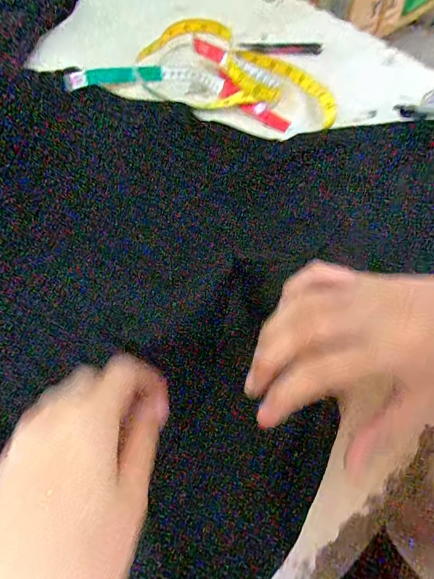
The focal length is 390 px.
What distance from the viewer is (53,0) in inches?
24.95

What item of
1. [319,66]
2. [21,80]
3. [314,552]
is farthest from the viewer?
[319,66]

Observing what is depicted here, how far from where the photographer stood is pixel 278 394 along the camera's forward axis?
0.199 metres

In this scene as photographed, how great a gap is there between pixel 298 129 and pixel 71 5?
46.0 centimetres

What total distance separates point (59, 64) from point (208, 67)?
31.8cm

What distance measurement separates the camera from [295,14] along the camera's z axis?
2.098ft

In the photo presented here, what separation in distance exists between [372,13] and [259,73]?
61.96 inches

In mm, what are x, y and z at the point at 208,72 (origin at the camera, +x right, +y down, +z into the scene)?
(-11, -284, 512)

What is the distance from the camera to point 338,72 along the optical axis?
1.885ft

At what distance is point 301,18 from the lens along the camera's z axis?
63.0 centimetres

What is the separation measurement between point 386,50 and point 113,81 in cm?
38.4

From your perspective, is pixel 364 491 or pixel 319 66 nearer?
pixel 364 491

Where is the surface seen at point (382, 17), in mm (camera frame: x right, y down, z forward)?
(730, -1197, 1720)

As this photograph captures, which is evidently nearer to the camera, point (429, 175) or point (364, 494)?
point (364, 494)

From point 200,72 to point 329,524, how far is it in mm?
522

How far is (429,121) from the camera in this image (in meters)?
0.451

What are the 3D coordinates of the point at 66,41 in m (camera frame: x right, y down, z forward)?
(-0.256, -0.422, 0.669)

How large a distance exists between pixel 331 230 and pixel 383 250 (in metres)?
0.060

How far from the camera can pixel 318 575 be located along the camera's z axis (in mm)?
261

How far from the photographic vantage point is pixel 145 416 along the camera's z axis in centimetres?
19.9

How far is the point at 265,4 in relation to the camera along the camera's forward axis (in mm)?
670

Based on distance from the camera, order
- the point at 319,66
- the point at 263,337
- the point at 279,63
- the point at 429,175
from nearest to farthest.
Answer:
1. the point at 263,337
2. the point at 429,175
3. the point at 279,63
4. the point at 319,66

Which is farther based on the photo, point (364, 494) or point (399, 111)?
point (399, 111)
